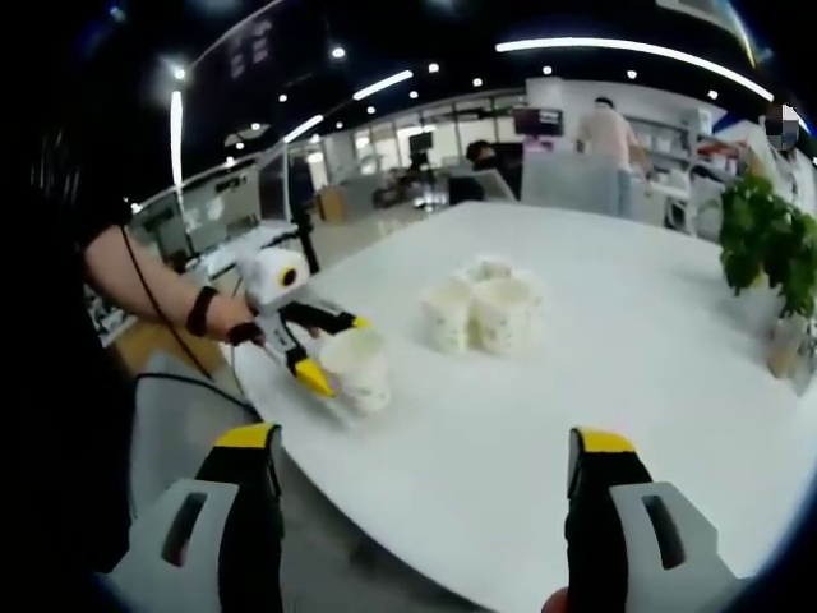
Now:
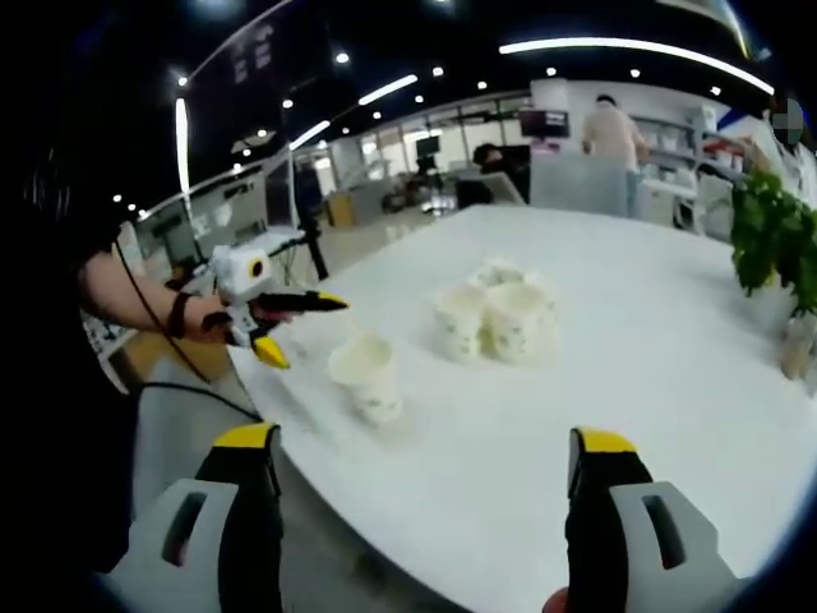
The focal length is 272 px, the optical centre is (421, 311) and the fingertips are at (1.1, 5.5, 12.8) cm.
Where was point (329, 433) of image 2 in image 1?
[320, 421]
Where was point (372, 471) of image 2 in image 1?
[362, 459]
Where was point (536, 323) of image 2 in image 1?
[524, 318]
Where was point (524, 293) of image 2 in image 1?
[511, 287]
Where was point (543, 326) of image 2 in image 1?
[530, 320]
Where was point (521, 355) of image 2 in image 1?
[508, 348]
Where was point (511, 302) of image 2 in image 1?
[498, 296]
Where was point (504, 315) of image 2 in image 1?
[491, 309]
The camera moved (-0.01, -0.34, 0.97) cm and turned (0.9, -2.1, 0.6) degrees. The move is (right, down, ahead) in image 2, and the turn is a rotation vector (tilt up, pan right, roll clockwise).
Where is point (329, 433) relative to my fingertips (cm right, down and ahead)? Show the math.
In image 1: (320, 421)
Lens distortion: too large to triangulate
Estimated depth ≈ 29.0 cm
Right of the camera ≈ -11.0 cm
Down from the camera ≈ 14.7 cm
Offset = (right, down, depth) - fingertips = (-11.0, 14.7, 29.0) - (1.1, 5.5, 12.8) = (-12.1, 9.2, 16.2) cm
Is that point where the fingertips would close? no
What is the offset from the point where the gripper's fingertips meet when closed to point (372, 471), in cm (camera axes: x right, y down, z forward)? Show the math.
In image 1: (362, 459)
Lens distortion: too large to triangulate
Estimated depth ≈ 24.1 cm
Right of the camera ≈ -5.1 cm
Down from the camera ≈ 16.5 cm
Offset = (right, down, depth) - fingertips = (-5.1, 16.5, 24.1) - (1.1, 5.5, 12.8) = (-6.2, 11.0, 11.3) cm
Is that point where the fingertips would close? no
